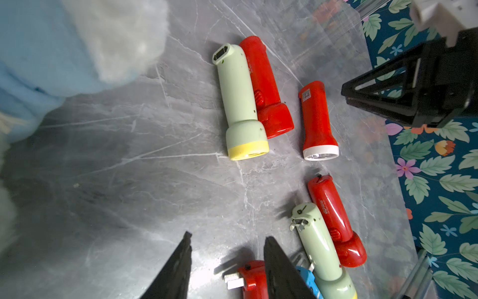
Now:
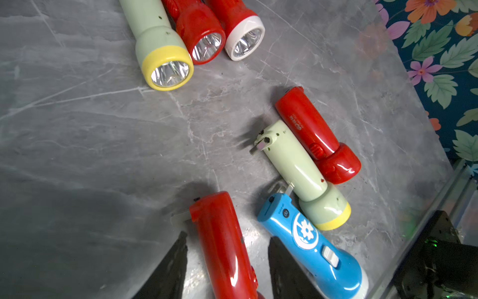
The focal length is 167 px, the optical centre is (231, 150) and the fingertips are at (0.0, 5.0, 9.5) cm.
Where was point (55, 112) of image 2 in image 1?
[154, 167]
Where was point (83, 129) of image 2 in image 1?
[171, 185]
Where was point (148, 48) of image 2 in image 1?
[244, 138]
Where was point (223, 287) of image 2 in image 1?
out of view
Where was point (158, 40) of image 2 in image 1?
[254, 135]
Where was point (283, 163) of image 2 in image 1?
[312, 244]
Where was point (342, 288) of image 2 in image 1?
out of view
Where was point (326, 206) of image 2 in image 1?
[339, 289]
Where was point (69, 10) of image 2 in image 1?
[179, 77]
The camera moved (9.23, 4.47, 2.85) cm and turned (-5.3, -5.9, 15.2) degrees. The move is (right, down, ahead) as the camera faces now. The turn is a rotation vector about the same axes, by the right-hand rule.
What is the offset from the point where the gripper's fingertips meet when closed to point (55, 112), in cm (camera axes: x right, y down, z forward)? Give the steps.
Match in image 1: (154, 167)
Lens distortion: small
With the camera's turn undone = (154, 167) rotated by (5.3, 5.9, -15.2) degrees = (179, 168)
Disparity in x = 179 - 55 = 124 px
Pixels from centre = 179 - 231 = -52 px
Depth = (focal length * move right - pixels from centre * move ahead) / disparity = (167 * 9.23 - (-52) * 2.85) / 124 = (1541.41 - (-148.2)) / 124 = 1689.61 / 124 = 13.6 cm
Right of the camera: about -14.3 cm
Down from the camera: about -2.9 cm
Offset = (right, down, depth) - fingertips = (-14.3, -2.9, 13.6) - (0.0, 5.0, 9.5) = (-14.3, -7.9, 4.1) cm
Between the fingers? no
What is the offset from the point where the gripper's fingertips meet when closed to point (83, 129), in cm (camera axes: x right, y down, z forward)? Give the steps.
Match in image 1: (171, 185)
Lens distortion: small
With the camera's turn undone = (171, 185) rotated by (5.3, 5.9, -15.2) degrees = (199, 180)
Disparity in x = 199 - 83 = 116 px
Pixels from centre = 199 - 231 = -32 px
Depth = (focal length * move right - pixels from centre * move ahead) / disparity = (167 * 9.23 - (-32) * 2.85) / 116 = (1541.41 - (-91.2)) / 116 = 1632.61 / 116 = 14.1 cm
Right of the camera = (x - centre x) * depth / focal length = (83 - 231) * 14.1 / 167 = -12.5 cm
Down from the camera = (y - centre y) * depth / focal length = (129 - 150) * 14.1 / 167 = -1.8 cm
Offset = (right, down, depth) - fingertips = (-12.5, -1.8, 14.1) - (0.0, 5.0, 9.5) = (-12.5, -6.8, 4.6) cm
Between the fingers? no
